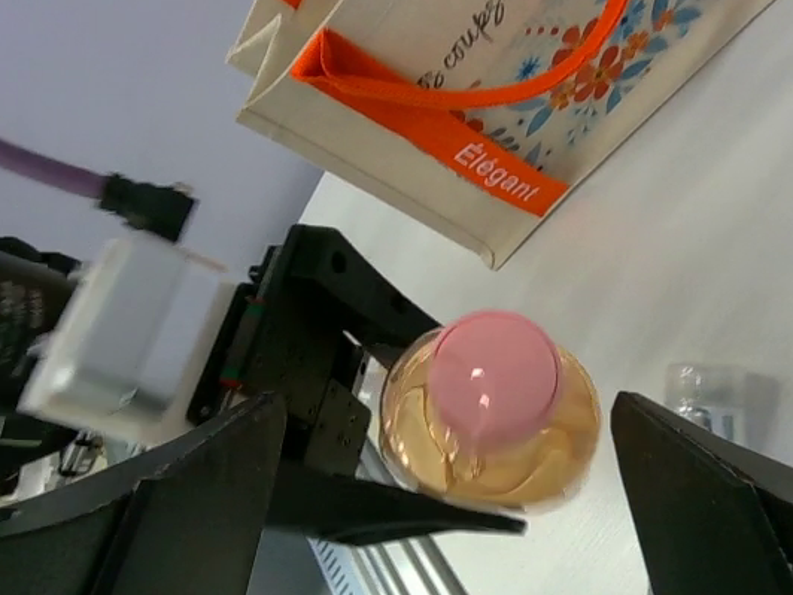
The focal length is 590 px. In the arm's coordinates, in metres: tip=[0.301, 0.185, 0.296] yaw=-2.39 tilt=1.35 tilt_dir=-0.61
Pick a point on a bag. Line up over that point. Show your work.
Bag: pixel (462, 90)
Where the gripper would land: (777, 493)
Error right in the image ~ -0.101 m
Error up in the image ~ 0.260 m
Image right, in the arm's axes = (cos(yaw), sin(yaw)) = (cos(-2.39), sin(-2.39)) = (-0.731, -0.683)
Image up, in the arm's axes = (-sin(yaw), cos(yaw)) = (0.683, -0.731)
Move = error right * image right + error up * image up = -0.101 * (-0.731, -0.683) + 0.260 * (0.683, -0.731) = (0.251, -0.121) m
New position = tip + move = (0.301, 0.185) + (0.251, -0.121) = (0.552, 0.064) m
Length of the move = sqrt(0.251**2 + (-0.121)**2) = 0.279 m
Lined up before moving (within 0.02 m)? 0.279 >= 0.02, so no
